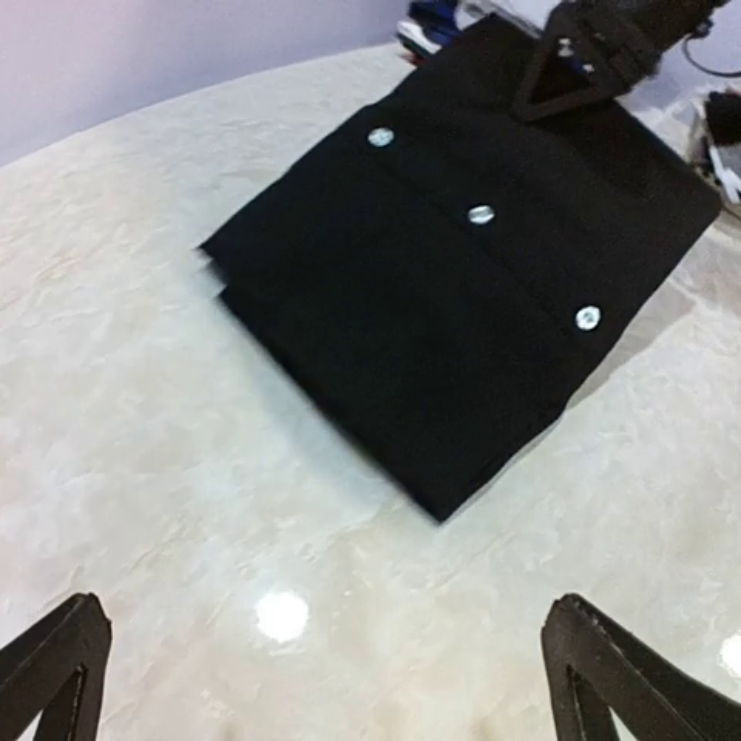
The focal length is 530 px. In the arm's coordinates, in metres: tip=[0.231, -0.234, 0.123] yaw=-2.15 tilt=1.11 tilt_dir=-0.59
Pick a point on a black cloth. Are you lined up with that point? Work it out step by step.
Black cloth: pixel (425, 324)
Going straight down, the gripper lands at: (319, 678)
Gap right in the picture ≈ 0.053 m
Gap up in the picture ≈ 0.162 m
Picture right, in the arm's axes = (cos(yaw), sin(yaw)) = (cos(-2.15), sin(-2.15)) = (-0.547, -0.837)
Picture up, in the arm's axes = (-sin(yaw), cos(yaw)) = (0.837, -0.547)
Move = gap right · picture right + gap up · picture up = 0.053 · (-0.547, -0.837) + 0.162 · (0.837, -0.547) = (0.107, -0.133) m
Goal = tip + move = (0.231, -0.234) + (0.107, -0.133) = (0.338, -0.367) m
Distance to move = √(0.107² + (-0.133)²) = 0.171 m
Lined up (within 0.02 m)? 0.171 ≥ 0.02, so no
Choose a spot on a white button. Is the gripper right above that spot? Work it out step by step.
White button: pixel (590, 317)
Going straight down, the gripper lands at: (319, 678)
Gap right in the picture ≈ 0.140 m
Gap up in the picture ≈ 0.159 m
Picture right, in the arm's axes = (cos(yaw), sin(yaw)) = (cos(-2.15), sin(-2.15)) = (-0.547, -0.837)
Picture up, in the arm's axes = (-sin(yaw), cos(yaw)) = (0.837, -0.547)
Move = gap right · picture right + gap up · picture up = 0.140 · (-0.547, -0.837) + 0.159 · (0.837, -0.547) = (0.057, -0.204) m
Goal = tip + move = (0.231, -0.234) + (0.057, -0.204) = (0.288, -0.438) m
Distance to move = √(0.057² + (-0.204)²) = 0.212 m
Lined up (within 0.02 m)? 0.212 ≥ 0.02, so no
